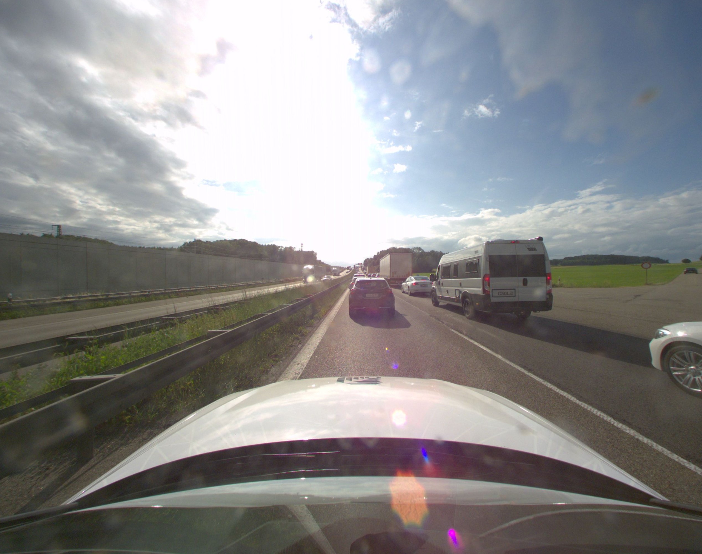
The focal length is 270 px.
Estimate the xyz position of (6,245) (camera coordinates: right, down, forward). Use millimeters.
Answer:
(-24393, -2221, 19529)

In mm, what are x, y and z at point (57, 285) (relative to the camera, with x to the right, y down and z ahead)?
(-24198, 723, 22666)

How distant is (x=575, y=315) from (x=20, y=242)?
113 ft

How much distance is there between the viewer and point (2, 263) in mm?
19265

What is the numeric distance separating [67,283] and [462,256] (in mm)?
31386

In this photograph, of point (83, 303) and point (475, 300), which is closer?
point (475, 300)

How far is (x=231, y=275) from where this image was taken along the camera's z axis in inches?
2096

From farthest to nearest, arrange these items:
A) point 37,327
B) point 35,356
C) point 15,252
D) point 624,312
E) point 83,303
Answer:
point 15,252 → point 83,303 → point 624,312 → point 37,327 → point 35,356

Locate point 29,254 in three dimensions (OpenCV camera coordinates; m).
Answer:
(-24.33, -1.69, 20.84)

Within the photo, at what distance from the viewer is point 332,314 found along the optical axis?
35.2 feet

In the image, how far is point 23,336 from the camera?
588cm

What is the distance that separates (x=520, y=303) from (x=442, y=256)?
14.9 feet

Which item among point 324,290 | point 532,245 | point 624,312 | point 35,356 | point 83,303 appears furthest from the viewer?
point 83,303

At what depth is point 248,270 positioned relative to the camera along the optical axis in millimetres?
61729

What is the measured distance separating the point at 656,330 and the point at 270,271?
257 ft

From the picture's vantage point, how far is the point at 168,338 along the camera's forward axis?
5.10 m

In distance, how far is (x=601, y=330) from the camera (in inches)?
268

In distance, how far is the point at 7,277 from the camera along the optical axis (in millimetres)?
19487

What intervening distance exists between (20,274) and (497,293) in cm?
3115

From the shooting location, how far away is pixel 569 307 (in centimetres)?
1131

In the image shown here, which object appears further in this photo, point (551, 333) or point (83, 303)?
point (83, 303)

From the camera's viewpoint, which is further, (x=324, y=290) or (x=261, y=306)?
(x=324, y=290)

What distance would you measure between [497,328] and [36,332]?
1106 centimetres
